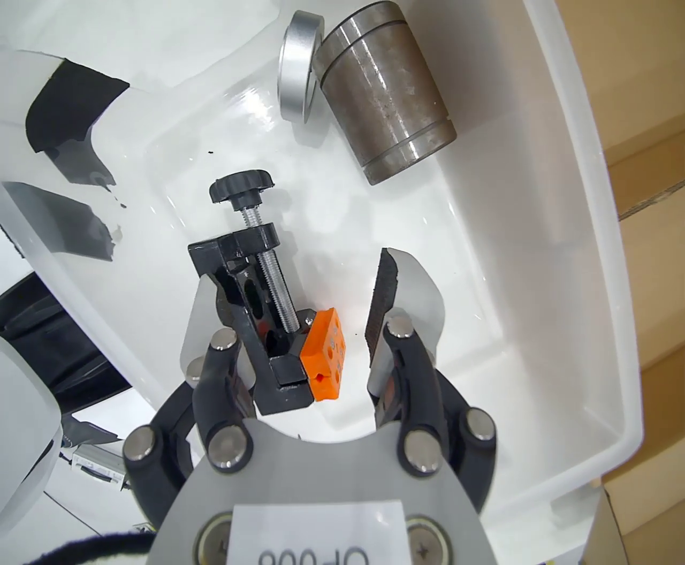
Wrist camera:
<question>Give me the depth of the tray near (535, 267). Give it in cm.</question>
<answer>13.2 cm</answer>
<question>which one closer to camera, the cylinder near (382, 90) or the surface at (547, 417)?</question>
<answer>the cylinder near (382, 90)</answer>
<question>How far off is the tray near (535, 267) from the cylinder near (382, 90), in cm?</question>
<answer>11.9 cm</answer>
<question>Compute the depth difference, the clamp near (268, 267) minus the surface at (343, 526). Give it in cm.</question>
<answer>8.7 cm</answer>
